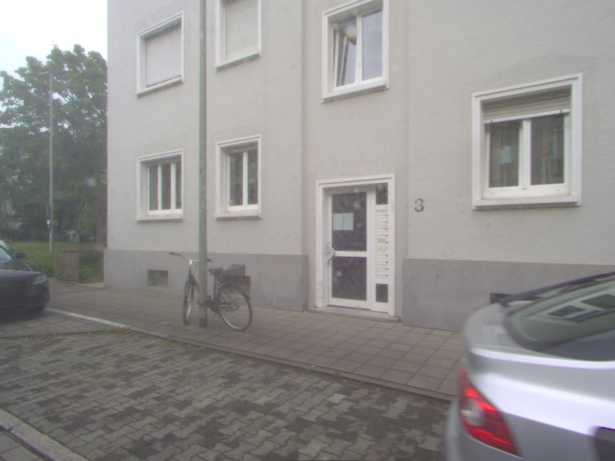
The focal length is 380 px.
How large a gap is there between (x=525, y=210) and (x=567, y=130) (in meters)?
1.13

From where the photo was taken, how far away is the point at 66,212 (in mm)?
43438

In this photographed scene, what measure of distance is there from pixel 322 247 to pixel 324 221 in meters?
0.47

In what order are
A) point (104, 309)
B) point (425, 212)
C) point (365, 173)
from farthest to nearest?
point (104, 309) > point (365, 173) > point (425, 212)

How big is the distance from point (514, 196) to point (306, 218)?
11.6 feet

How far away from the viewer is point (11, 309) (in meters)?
6.47

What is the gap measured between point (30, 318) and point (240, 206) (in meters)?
4.18

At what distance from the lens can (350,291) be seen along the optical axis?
6.76 metres

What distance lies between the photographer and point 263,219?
299 inches

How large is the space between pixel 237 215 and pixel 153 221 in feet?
9.69

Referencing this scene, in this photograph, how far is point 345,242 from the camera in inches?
270

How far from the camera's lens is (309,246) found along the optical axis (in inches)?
280

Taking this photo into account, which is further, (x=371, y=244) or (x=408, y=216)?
(x=371, y=244)

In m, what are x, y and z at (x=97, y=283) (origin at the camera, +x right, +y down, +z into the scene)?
(-6.22, 1.52, 11.55)

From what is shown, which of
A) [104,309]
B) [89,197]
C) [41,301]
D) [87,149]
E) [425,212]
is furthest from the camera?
[89,197]

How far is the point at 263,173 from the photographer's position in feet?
24.9

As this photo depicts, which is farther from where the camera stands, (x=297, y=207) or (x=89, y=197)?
(x=89, y=197)

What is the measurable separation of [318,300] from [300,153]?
2.65 metres

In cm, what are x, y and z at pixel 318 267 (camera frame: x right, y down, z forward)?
(21, 65, 696)

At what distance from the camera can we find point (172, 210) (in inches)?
376

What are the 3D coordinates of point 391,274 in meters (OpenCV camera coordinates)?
(1.40, 0.69, 6.16)

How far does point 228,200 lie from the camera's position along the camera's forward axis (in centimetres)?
844

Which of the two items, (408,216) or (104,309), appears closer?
(408,216)
